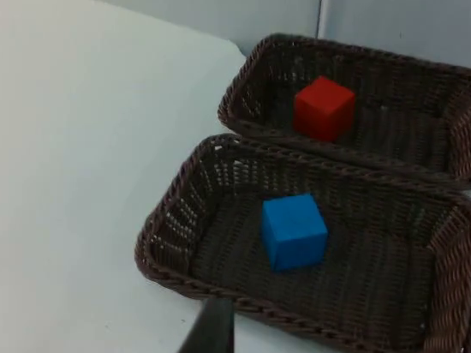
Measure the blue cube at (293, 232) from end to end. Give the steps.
Physical size ≈ 6.9 cm
Endpoints: (287, 197), (300, 266)
Size in the image = √((300 − 287)² + (266 − 197)²) = 70 px
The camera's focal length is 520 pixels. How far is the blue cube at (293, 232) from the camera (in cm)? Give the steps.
Depth = focal length × physical size / size in the image = 520 × 6.9 / 70 = 51.3 cm
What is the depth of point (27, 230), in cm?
57.6
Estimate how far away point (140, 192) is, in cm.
60.6
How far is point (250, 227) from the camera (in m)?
0.549
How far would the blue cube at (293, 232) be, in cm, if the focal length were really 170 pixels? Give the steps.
Depth = focal length × physical size / size in the image = 170 × 6.9 / 70 = 16.8 cm
